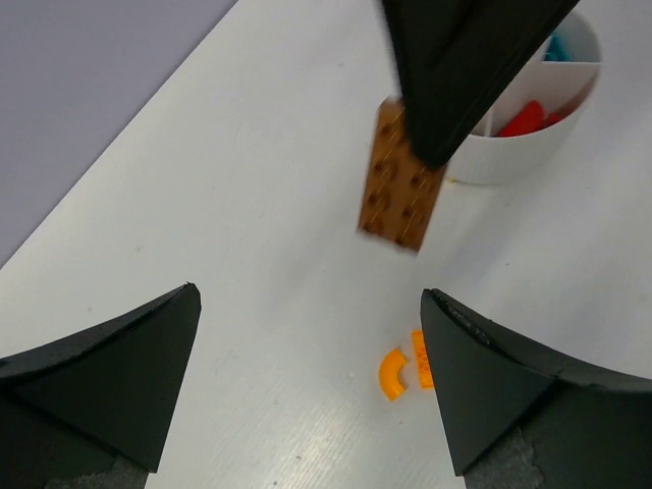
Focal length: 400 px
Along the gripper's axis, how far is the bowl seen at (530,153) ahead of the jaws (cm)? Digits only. 18
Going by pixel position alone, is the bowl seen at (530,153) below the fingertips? no
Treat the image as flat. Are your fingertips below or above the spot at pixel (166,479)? above
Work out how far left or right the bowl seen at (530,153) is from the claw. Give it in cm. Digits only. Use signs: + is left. -17
